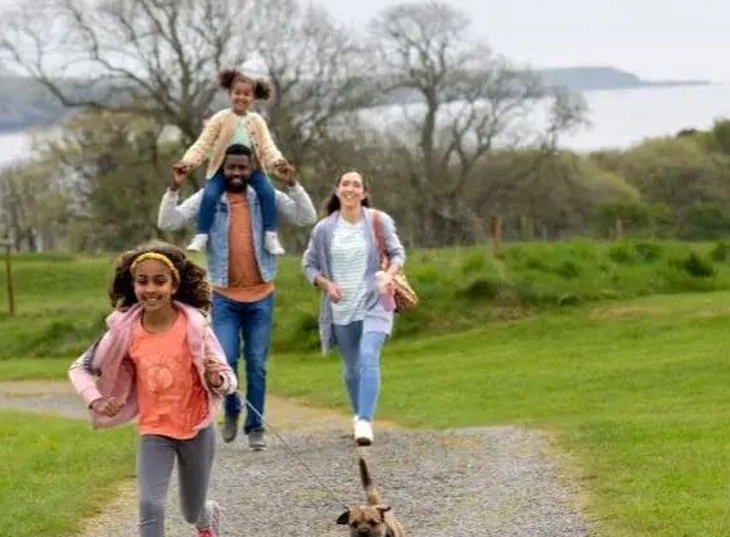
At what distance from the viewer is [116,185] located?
69.4m

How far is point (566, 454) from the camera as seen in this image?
40.4 ft

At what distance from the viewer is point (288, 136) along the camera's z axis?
223 ft

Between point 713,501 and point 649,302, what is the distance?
16.9m

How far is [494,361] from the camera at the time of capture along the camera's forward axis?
69.9 feet

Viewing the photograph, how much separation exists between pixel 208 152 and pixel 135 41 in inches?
2180

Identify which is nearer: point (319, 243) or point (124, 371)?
point (124, 371)

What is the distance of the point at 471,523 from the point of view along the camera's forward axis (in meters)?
9.77

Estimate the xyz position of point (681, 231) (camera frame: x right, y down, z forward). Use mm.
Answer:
(12259, -1416, 63549)

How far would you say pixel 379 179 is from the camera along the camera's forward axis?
79.6 meters

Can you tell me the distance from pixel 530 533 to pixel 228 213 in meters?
3.86

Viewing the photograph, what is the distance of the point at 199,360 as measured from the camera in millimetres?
7683

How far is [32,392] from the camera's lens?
22570 millimetres

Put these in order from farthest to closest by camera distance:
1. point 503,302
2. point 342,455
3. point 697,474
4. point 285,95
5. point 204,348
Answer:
point 285,95
point 503,302
point 342,455
point 697,474
point 204,348

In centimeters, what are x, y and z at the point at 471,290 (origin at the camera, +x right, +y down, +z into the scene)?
(170, 36, 2621)

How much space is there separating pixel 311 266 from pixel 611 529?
12.8 feet

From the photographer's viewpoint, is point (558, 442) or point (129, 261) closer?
point (129, 261)

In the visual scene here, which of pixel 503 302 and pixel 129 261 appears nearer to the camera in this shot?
pixel 129 261

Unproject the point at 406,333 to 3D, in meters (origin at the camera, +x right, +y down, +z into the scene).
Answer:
(0.65, 1.01, 25.35)

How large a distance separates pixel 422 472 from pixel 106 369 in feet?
14.7

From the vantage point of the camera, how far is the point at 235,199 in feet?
39.5

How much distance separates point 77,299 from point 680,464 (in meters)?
38.2

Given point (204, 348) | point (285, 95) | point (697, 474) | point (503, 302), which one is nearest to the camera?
point (204, 348)
